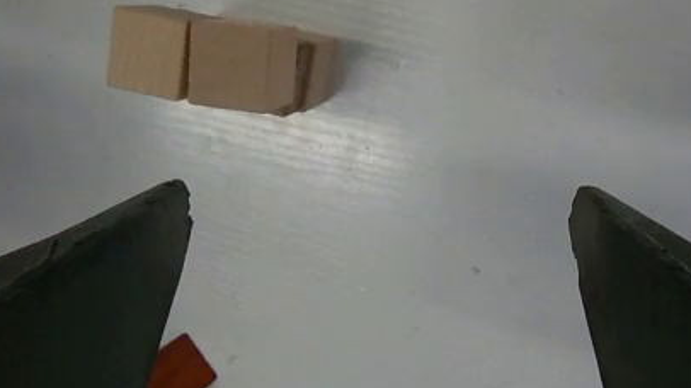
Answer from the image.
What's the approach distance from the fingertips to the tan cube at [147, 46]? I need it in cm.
9.3
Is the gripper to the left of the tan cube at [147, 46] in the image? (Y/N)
N
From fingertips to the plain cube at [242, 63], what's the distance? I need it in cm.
10.6
